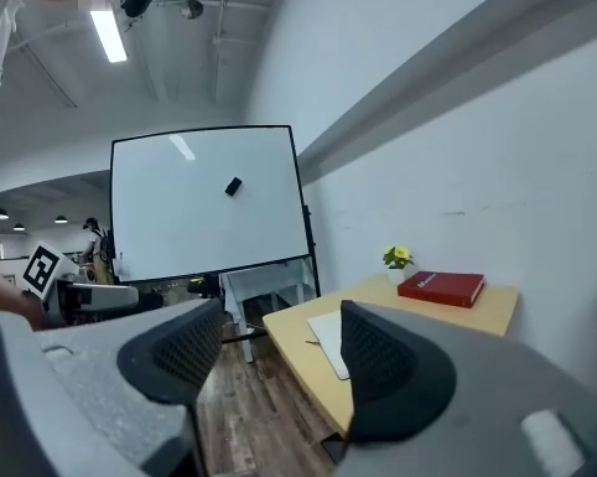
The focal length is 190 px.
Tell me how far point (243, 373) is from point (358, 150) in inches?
65.47

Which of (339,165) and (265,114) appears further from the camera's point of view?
(265,114)

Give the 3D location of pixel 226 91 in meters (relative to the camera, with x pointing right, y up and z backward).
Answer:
(-1.046, 2.167, -2.144)

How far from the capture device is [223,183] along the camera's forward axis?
1.02m

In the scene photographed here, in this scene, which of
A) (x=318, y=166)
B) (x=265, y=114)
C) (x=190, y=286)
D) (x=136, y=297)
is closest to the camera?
(x=136, y=297)

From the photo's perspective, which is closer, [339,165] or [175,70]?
[339,165]

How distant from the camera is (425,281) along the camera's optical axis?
60.8 cm

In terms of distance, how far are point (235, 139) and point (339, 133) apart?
638mm

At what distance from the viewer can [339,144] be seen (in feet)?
3.30

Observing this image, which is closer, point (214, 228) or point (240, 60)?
point (214, 228)

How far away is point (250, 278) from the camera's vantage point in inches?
53.09

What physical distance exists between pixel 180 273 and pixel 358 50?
4.582 ft

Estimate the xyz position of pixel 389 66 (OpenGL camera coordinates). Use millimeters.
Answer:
(329, 564, -455)

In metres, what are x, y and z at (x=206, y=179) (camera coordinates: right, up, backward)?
(-0.540, 0.341, -0.985)

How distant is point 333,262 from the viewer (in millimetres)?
1320

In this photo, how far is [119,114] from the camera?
175.0cm

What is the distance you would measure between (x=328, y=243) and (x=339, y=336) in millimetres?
894

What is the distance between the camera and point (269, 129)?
110.9cm

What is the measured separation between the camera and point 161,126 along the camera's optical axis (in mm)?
2080

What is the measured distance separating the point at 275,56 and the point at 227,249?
1622 mm

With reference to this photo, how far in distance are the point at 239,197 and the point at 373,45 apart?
0.99 m

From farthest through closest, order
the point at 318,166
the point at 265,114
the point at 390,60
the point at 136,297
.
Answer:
1. the point at 265,114
2. the point at 318,166
3. the point at 390,60
4. the point at 136,297

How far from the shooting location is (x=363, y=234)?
1010mm
